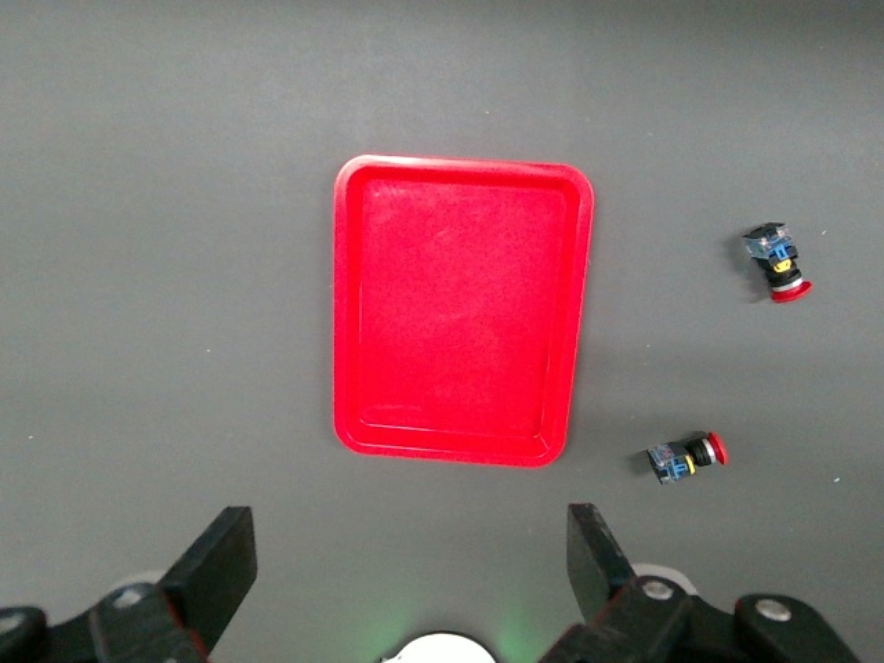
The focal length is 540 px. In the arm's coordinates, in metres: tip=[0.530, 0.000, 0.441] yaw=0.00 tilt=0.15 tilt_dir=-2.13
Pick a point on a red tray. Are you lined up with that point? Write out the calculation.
Red tray: at (463, 323)
Where the gripper would land: (469, 306)
Offset right in the image ≈ -0.007 m
Offset up in the image ≈ -0.019 m
Image right, in the arm's axes = (cos(yaw), sin(yaw)) = (cos(0.00), sin(0.00)) = (1.000, 0.000)
Image up, in the arm's axes = (-sin(yaw), cos(yaw)) = (0.000, 1.000)
Move = offset right × image right + offset up × image up = -0.007 × (1.000, 0.000) + (-0.019) × (0.000, 1.000) = (-0.007, -0.019) m
New position = tip + move = (0.530, 0.000) + (-0.007, -0.019) = (0.523, -0.019) m
Distance to move = √((-0.007)² + (-0.019)²) = 0.02025 m
Lined up (within 0.02 m)? 0.02025 ≥ 0.02, so no
